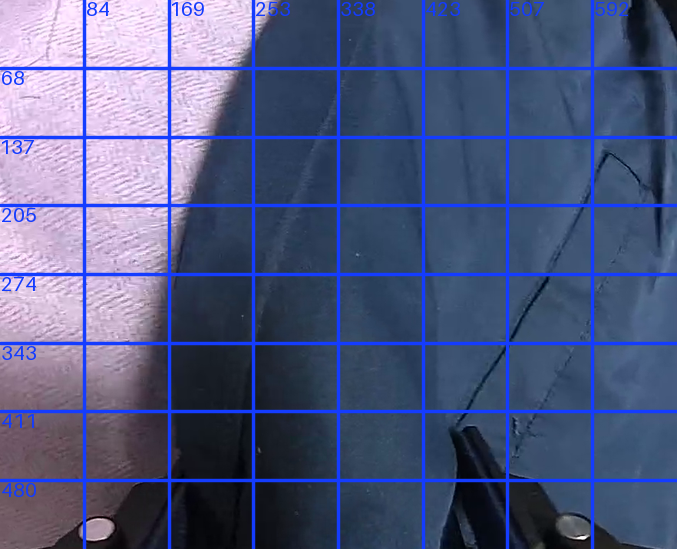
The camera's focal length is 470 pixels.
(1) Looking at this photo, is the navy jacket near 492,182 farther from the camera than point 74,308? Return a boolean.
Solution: true
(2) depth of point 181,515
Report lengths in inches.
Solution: 3.1 inches
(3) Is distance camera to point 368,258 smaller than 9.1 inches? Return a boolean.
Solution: true
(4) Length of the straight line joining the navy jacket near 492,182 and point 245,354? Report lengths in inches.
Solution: 3.9 inches
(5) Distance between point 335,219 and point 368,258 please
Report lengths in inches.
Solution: 0.5 inches
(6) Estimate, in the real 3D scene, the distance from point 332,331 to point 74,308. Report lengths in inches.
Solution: 3.0 inches
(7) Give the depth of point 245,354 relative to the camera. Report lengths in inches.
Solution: 3.7 inches
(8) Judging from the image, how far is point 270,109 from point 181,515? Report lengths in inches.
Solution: 3.8 inches
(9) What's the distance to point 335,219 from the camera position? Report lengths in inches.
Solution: 4.2 inches
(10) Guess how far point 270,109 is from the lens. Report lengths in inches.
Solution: 4.5 inches
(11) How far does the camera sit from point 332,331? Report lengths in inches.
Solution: 3.8 inches
